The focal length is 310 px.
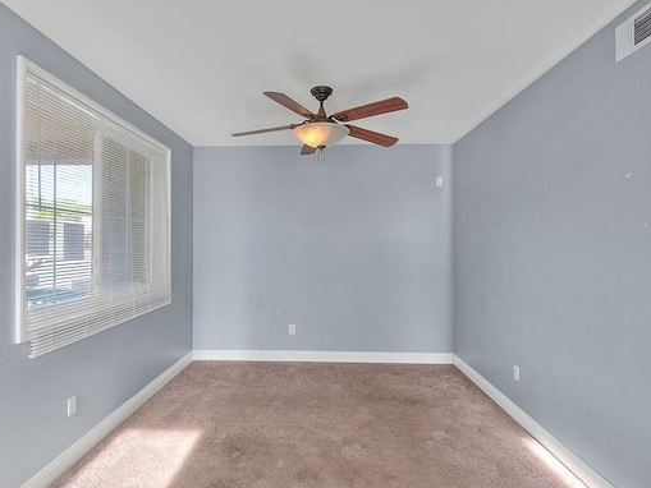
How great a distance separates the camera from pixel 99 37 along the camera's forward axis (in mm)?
1831

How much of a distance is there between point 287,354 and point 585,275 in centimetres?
297

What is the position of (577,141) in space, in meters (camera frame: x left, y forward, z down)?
(-1.49, 1.69, -0.61)

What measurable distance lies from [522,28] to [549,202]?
105 centimetres

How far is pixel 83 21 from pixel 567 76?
9.01 feet

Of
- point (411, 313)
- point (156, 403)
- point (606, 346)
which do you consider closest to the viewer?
point (606, 346)

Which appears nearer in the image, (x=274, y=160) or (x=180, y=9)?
(x=180, y=9)

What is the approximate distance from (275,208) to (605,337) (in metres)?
3.09

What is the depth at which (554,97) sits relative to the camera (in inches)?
73.7

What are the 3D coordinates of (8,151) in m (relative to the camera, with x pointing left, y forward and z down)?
(1.54, 1.63, -0.46)

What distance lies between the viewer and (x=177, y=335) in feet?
11.1

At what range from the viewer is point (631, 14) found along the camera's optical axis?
4.48ft

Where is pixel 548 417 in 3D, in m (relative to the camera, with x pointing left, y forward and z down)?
(-1.48, 1.94, 1.15)

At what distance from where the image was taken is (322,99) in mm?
2006

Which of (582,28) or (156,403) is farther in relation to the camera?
(156,403)

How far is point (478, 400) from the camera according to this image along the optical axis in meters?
2.61

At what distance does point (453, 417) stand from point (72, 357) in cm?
268

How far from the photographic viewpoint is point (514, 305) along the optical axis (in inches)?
91.0

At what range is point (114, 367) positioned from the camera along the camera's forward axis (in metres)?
2.40

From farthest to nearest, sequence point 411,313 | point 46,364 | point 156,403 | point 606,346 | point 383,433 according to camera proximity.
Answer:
point 411,313
point 156,403
point 383,433
point 46,364
point 606,346

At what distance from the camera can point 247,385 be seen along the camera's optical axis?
3.04 meters

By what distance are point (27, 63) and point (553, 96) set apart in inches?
119
